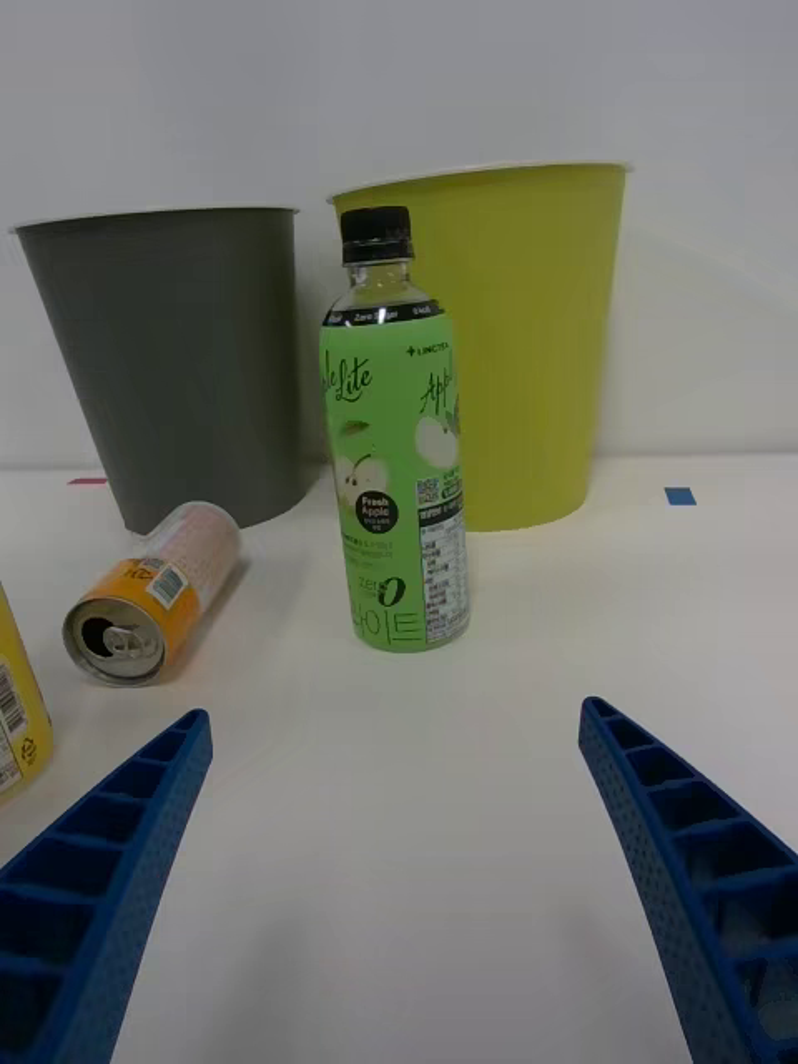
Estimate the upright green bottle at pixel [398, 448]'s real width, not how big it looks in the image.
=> 60 mm
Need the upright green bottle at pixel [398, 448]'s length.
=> 205 mm
